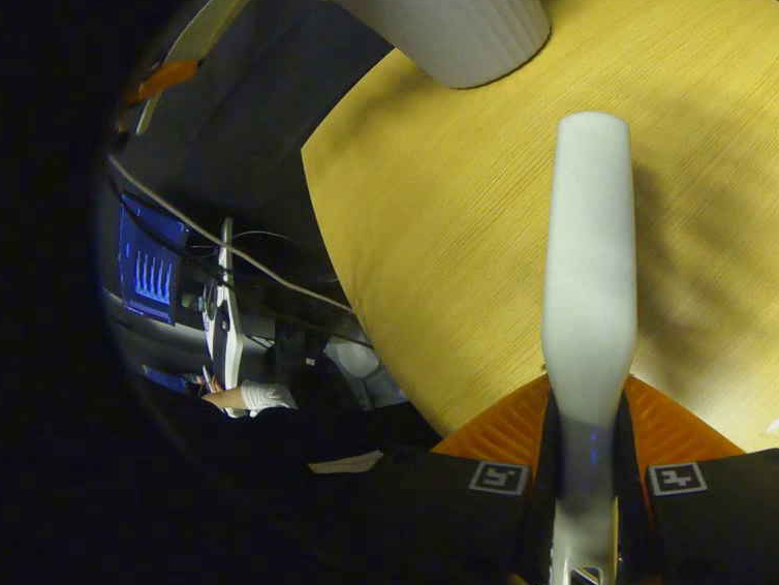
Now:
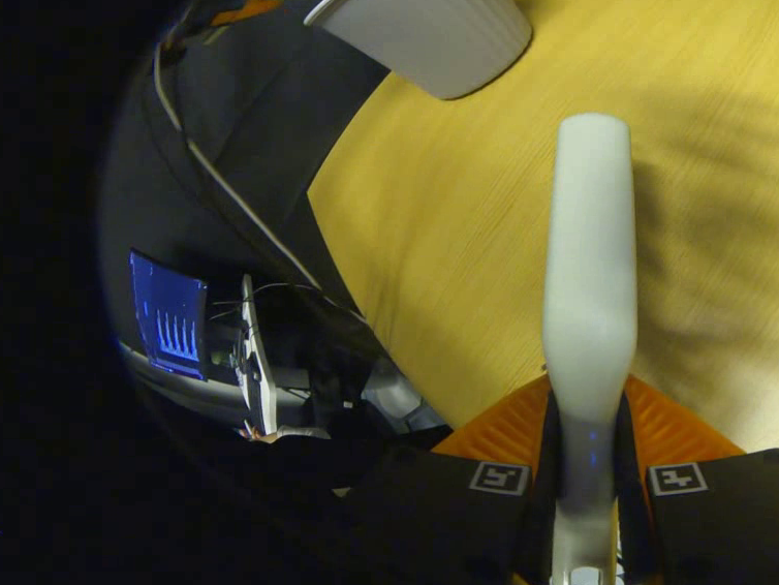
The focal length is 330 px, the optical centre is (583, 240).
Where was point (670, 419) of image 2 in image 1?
on the gripper
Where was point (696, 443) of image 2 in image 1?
on the gripper
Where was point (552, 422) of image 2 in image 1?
on the gripper
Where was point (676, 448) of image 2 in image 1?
on the gripper
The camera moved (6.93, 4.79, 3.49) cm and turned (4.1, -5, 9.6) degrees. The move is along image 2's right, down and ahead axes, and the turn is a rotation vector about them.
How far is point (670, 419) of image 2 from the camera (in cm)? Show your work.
Match in image 1: it moves with the camera, so can't triangulate
Depth ≈ 10.4 cm
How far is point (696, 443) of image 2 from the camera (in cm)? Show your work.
Match in image 1: it moves with the camera, so can't triangulate
Depth ≈ 8.6 cm
